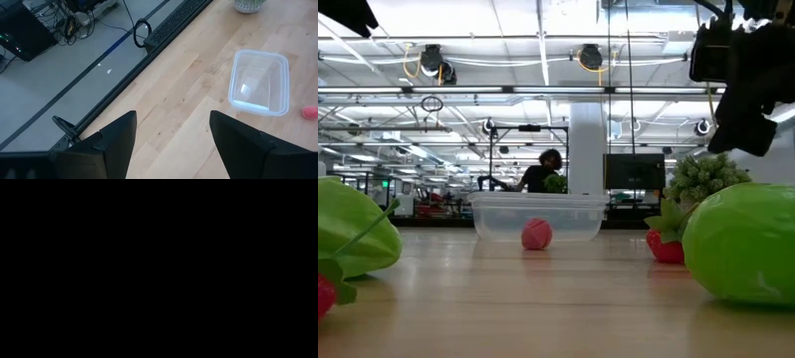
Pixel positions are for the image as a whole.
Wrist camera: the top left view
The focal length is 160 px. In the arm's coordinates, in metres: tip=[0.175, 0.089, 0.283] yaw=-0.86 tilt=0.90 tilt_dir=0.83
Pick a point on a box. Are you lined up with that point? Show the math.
Box: at (258, 82)
Going straight down, the gripper lands at: (184, 166)
Error right in the image ≈ 0.213 m
Error up in the image ≈ 0.202 m
Image right, in the arm's axes = (cos(yaw), sin(yaw)) = (cos(-0.86), sin(-0.86)) = (0.652, -0.758)
Image up, in the arm's axes = (-sin(yaw), cos(yaw)) = (0.758, 0.652)
Move = error right · image right + error up · image up = 0.213 · (0.652, -0.758) + 0.202 · (0.758, 0.652) = (0.292, -0.030) m
Goal = tip + move = (0.175, 0.089) + (0.292, -0.030) = (0.467, 0.059) m
Length of the move = √(0.292² + (-0.030)²) = 0.294 m
Lined up (within 0.02 m)? 0.294 ≥ 0.02, so no
